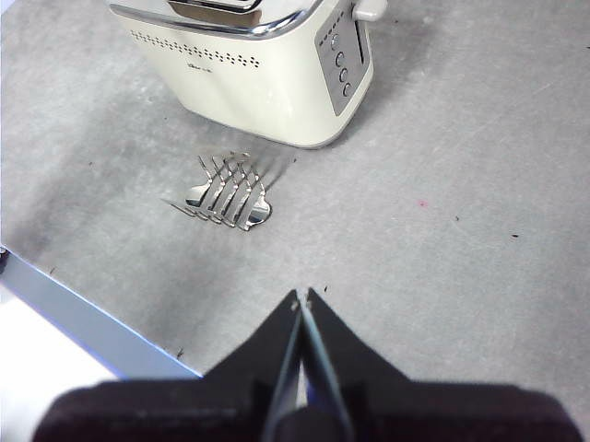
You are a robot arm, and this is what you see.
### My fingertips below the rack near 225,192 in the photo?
yes

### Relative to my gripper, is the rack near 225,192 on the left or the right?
left

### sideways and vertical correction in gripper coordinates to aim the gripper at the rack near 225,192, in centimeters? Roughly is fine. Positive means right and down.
(-9, 8)

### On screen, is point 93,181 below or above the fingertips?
above

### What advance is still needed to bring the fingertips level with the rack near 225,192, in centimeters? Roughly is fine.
37

